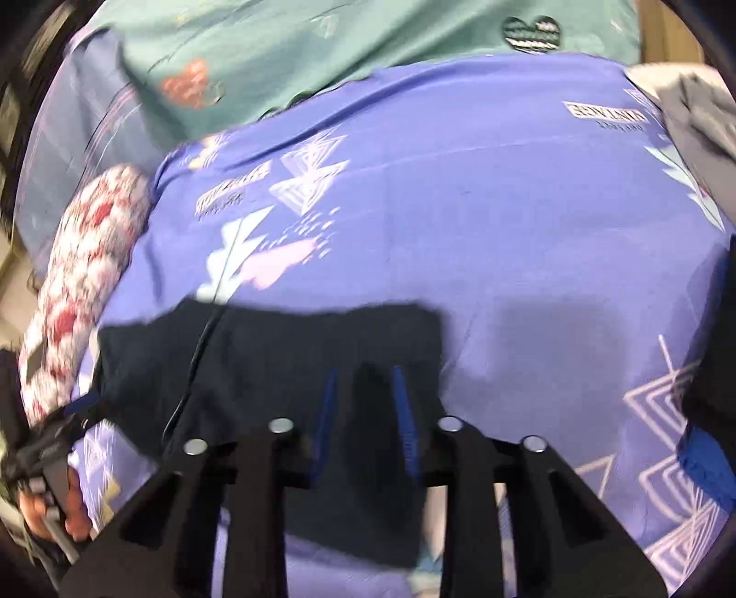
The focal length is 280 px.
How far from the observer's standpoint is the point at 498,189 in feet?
0.740

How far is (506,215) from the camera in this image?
0.687 ft

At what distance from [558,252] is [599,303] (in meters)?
0.051

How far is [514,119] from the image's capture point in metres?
0.262

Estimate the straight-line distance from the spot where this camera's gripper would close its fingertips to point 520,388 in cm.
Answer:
9.1

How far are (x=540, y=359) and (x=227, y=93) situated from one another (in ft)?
2.351

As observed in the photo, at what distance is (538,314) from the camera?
0.158 meters

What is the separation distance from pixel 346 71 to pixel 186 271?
1.518 feet

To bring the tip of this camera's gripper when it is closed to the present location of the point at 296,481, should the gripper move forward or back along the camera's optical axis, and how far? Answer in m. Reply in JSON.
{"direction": "back", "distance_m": 0.064}

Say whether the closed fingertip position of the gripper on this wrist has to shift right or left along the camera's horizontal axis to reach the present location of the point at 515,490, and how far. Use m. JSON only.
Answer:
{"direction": "right", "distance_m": 0.042}

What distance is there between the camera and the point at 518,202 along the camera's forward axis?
8.33 inches

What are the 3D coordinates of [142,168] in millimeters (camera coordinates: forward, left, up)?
(520, 592, 354)

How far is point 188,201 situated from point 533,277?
0.558 meters

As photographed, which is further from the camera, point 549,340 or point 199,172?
point 199,172

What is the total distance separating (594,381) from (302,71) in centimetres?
64.9

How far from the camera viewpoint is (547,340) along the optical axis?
148mm

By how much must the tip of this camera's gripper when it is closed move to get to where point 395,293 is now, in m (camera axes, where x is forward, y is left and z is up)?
(0.078, -0.022, 0.041)

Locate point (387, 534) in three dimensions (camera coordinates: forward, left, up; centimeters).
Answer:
(11.7, -1.3, -13.0)

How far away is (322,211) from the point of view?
0.958ft

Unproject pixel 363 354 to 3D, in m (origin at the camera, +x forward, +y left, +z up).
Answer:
(0.175, 0.001, -0.034)

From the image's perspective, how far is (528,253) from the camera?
0.184 m

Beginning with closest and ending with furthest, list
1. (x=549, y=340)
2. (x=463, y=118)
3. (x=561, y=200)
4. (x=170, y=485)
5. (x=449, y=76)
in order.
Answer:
(x=170, y=485)
(x=549, y=340)
(x=561, y=200)
(x=463, y=118)
(x=449, y=76)

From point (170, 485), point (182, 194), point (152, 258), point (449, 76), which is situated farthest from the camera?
point (182, 194)

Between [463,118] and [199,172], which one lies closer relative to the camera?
[463,118]

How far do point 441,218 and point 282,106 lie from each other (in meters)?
0.493

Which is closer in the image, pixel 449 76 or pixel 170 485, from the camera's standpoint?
pixel 170 485

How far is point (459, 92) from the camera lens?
1.014ft
